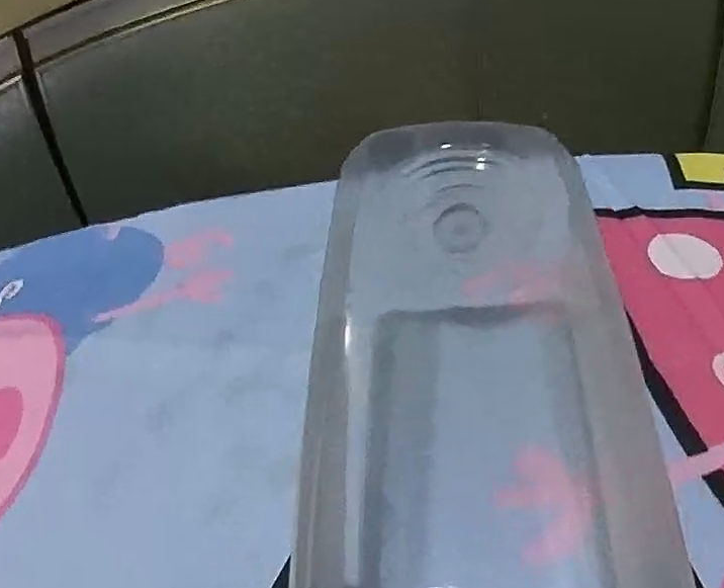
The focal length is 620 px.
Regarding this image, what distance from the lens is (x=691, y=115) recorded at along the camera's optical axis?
72.7 cm

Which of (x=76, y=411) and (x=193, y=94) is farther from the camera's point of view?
(x=193, y=94)

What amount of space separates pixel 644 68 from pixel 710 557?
2.240 feet

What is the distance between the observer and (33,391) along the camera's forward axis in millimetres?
206

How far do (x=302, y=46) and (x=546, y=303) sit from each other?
45.6cm

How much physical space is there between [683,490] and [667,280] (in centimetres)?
8.0

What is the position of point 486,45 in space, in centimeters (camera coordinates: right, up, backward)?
(11.1, 24.7, -56.8)

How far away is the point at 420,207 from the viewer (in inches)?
5.07

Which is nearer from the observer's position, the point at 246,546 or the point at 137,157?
the point at 246,546

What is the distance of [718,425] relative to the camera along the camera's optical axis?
0.14 metres

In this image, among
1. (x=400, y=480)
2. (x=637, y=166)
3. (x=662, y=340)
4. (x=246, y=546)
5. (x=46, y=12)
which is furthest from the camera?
(x=46, y=12)

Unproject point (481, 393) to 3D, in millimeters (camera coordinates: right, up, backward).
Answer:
(19, -16, -96)

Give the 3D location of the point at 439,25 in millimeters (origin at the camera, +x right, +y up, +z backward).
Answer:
(61, 251, -539)

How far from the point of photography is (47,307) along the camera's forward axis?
24.4cm

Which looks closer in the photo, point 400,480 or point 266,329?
point 400,480

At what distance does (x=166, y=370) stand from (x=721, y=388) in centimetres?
17.3

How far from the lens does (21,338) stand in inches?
9.13

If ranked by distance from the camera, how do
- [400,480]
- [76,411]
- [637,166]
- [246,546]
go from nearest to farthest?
[400,480] < [246,546] < [76,411] < [637,166]

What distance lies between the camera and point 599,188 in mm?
234

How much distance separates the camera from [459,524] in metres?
0.08

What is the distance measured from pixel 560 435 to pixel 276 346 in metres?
0.12

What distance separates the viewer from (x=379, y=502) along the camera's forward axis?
8.6 cm

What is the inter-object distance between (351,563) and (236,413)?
0.11 m
